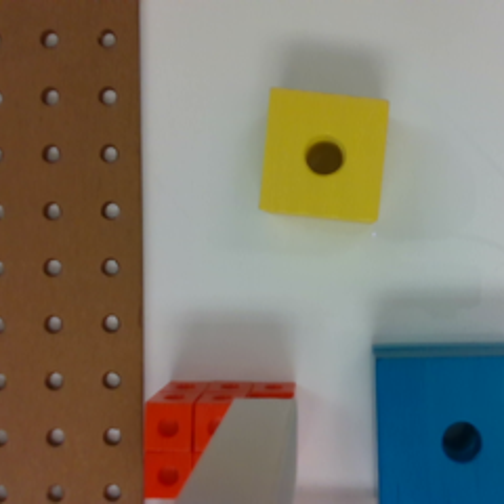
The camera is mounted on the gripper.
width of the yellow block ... 4.6 cm.
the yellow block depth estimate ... 24.8 cm.
